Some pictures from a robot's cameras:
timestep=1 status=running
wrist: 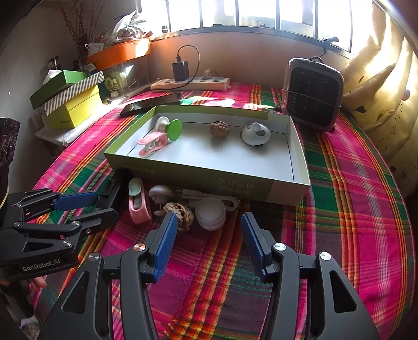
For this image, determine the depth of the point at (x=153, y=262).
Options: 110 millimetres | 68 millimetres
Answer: 68 millimetres
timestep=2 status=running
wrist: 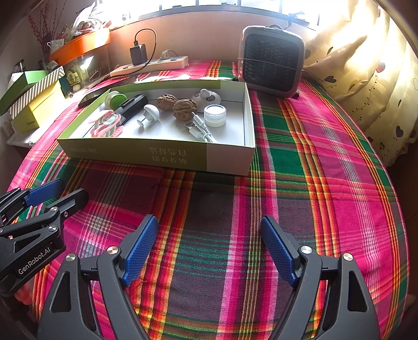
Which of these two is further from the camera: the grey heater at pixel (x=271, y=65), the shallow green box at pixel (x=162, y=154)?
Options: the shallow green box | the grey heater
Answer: the grey heater
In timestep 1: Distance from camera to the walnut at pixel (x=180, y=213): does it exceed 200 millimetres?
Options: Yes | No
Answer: No
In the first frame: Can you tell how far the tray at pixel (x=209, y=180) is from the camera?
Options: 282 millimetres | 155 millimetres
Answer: 155 millimetres
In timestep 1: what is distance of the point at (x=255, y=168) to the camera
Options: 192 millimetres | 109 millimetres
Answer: 192 millimetres
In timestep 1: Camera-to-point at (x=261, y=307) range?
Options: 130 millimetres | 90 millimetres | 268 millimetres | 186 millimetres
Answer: 90 millimetres
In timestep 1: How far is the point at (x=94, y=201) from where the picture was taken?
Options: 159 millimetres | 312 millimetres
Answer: 159 millimetres
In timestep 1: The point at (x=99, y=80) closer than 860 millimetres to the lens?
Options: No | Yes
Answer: Yes
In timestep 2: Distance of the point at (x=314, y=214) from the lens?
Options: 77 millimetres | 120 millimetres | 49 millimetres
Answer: 120 millimetres
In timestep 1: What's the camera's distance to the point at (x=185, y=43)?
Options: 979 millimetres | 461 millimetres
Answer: 461 millimetres
